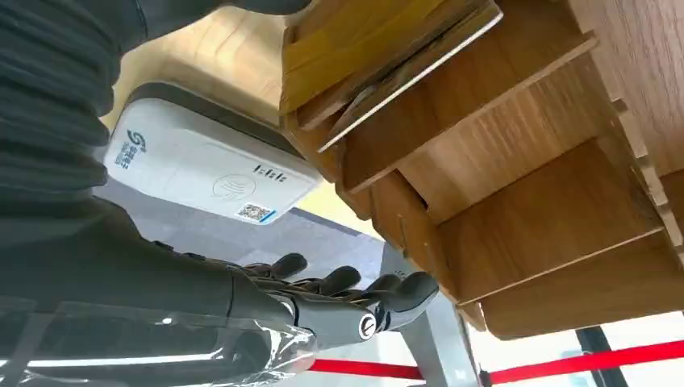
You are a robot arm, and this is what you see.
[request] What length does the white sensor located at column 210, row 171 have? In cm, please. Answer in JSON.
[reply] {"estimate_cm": 12}
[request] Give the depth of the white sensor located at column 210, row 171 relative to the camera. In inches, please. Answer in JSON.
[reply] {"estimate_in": 9}
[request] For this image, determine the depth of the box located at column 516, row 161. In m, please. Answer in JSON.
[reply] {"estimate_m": 0.18}
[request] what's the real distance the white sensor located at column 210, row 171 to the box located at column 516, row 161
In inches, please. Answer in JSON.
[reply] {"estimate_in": 7}
